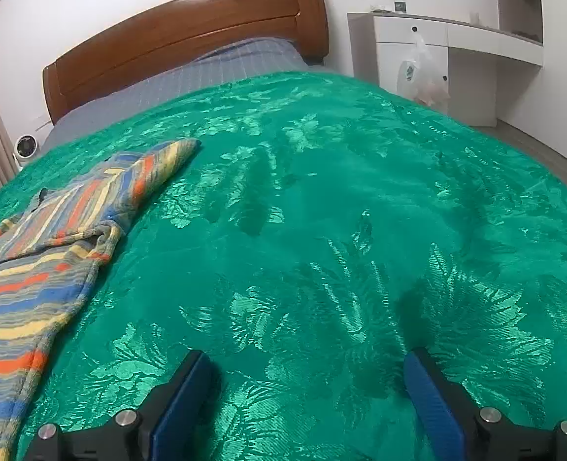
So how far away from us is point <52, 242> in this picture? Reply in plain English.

I'd estimate 21.6cm.

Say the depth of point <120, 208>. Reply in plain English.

22.4cm from the camera.

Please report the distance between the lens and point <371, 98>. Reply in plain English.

That's 38.3cm.

